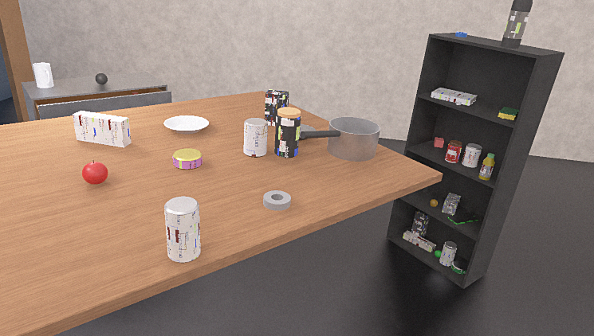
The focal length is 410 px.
What depth would a depth sensor at the camera report for the box at pixel (274, 103) (m)? Tell me briefly. About 1.55m.
Let me know the depth of the spot at pixel (173, 247). In m, please. Tell me briefly. 0.81m, roughly.
Say which is more distant from the camera: the can at pixel (187, 158) or the plate at pixel (186, 124). Answer in a sentence. The plate is the farther one.
Tell me how far into the scene the pot at pixel (349, 142) sits, measured from the camera. In m, please. Answer in a sentence. It's 1.32m away.
Estimate the depth separation of the spot at pixel (269, 120) relative to the spot at pixel (103, 119). In m, please. Tell me briefly. Close to 0.30m.
between the spot at pixel (343, 140) and the spot at pixel (111, 324) which is further from camera
Answer in a sentence. It would be the spot at pixel (111, 324).
Tell me the distance between the camera and the spot at pixel (442, 177). In m, please. Tell me briefly. Somewhere near 2.45m.
